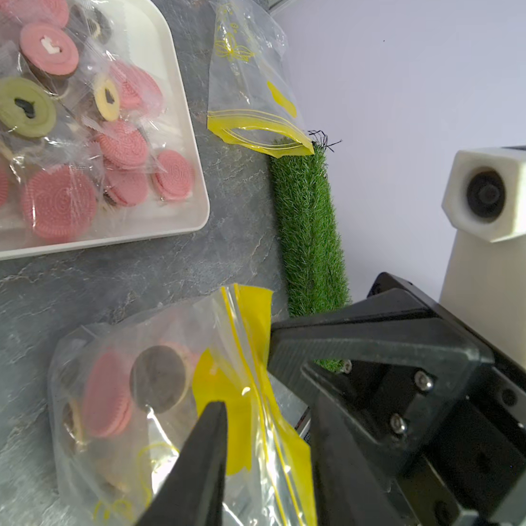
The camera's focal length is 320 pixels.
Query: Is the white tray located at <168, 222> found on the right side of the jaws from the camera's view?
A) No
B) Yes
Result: A) No
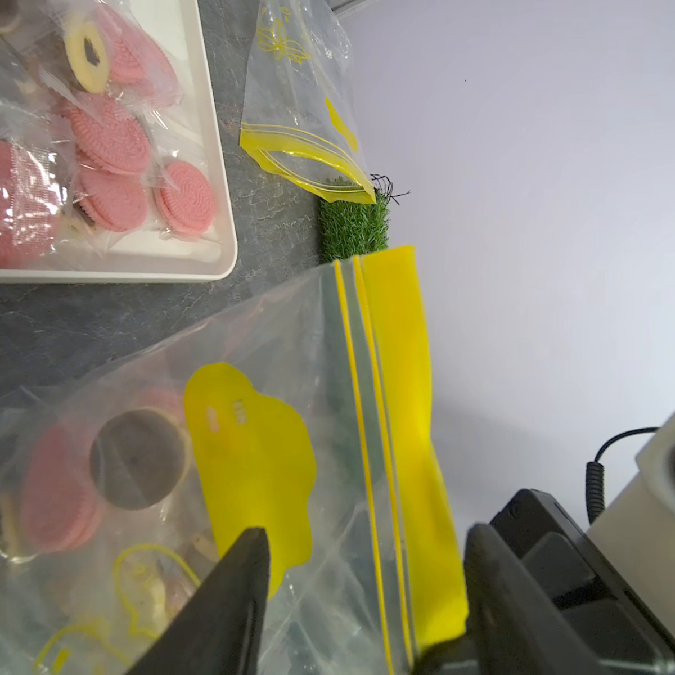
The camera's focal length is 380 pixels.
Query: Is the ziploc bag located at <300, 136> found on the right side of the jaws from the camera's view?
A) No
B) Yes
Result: A) No
